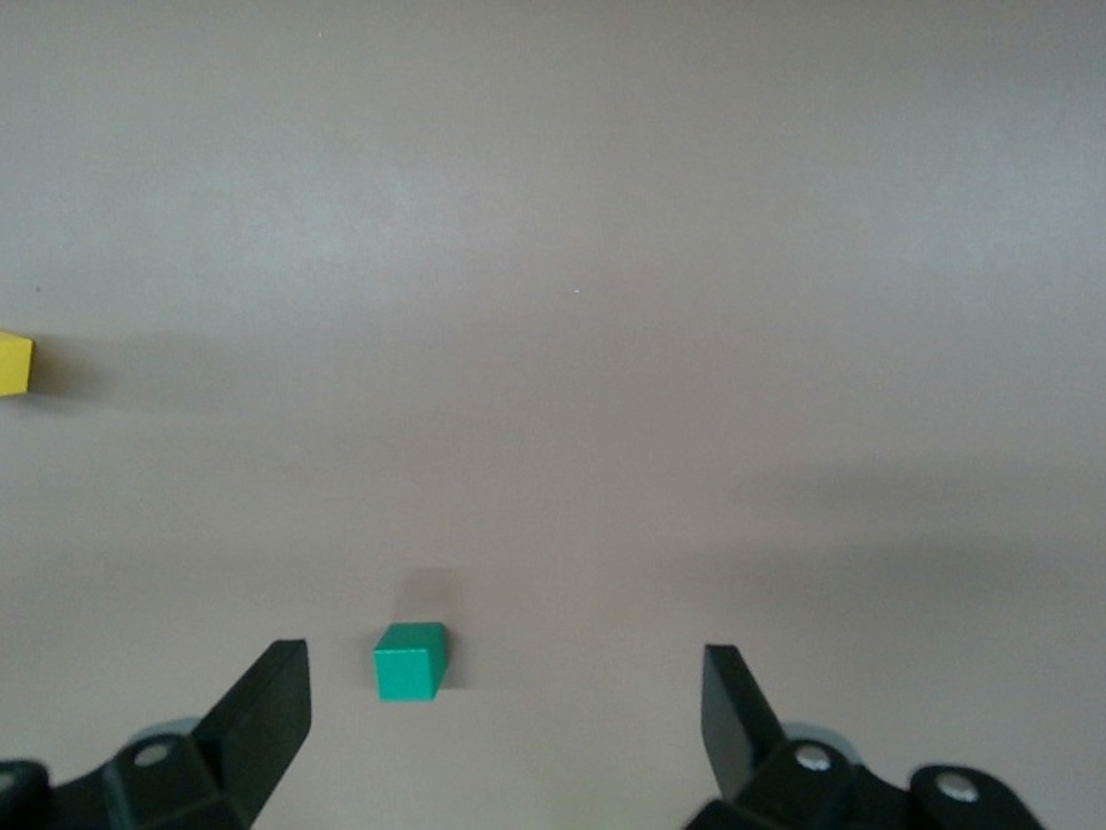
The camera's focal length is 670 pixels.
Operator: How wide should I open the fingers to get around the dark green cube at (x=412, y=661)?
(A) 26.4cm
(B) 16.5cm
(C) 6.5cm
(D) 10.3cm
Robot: C
